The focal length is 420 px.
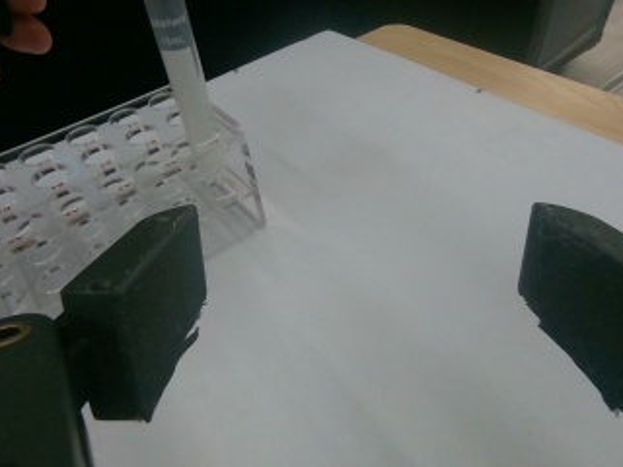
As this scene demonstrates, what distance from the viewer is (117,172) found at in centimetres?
20.8

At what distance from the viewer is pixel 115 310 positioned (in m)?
0.07

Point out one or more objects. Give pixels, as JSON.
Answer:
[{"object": "clear rack", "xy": [67, 207]}]

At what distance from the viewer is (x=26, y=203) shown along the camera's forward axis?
7.88 inches

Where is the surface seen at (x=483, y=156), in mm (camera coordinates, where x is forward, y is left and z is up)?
(295, -123, 55)

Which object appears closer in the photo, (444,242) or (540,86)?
(444,242)

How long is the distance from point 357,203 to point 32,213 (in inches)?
6.93

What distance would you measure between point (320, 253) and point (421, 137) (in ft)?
0.44

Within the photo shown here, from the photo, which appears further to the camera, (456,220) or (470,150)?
(470,150)

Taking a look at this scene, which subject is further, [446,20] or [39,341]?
[446,20]

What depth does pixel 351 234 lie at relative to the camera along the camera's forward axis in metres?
0.26

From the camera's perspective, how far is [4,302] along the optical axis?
199mm

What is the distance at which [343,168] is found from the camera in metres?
0.30

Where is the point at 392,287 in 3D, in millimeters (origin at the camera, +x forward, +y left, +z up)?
(229, -44, -29)

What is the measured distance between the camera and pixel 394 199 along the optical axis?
10.83 inches

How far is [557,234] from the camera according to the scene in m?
0.08

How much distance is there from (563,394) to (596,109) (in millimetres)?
284

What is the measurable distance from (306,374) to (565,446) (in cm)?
11.3
